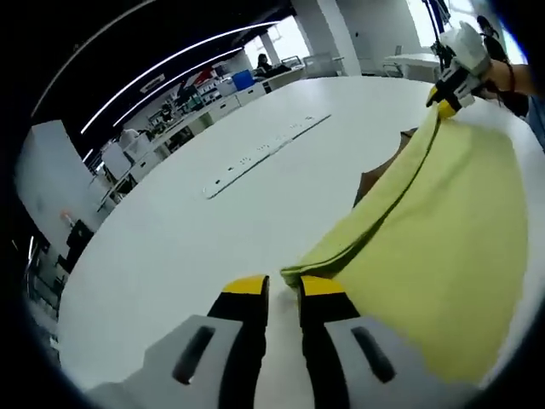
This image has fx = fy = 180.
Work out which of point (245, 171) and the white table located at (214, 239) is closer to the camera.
the white table located at (214, 239)

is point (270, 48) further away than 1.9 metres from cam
yes

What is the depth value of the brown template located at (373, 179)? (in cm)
17.3 centimetres

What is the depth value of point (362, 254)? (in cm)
12.5 centimetres

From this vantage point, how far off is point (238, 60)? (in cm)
503.6 centimetres

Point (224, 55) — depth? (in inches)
186.5 inches

